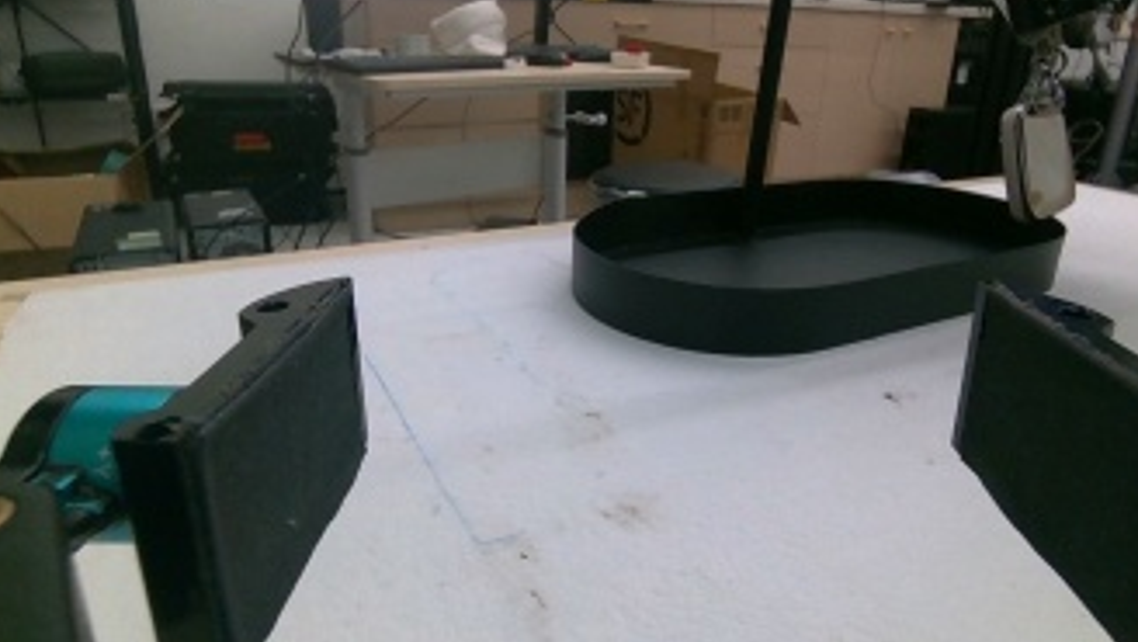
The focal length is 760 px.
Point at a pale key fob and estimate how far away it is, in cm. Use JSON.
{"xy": [1032, 130], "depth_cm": 42.7}
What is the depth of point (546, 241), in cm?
51.8
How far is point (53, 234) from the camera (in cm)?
200.2
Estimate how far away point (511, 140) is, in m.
2.237
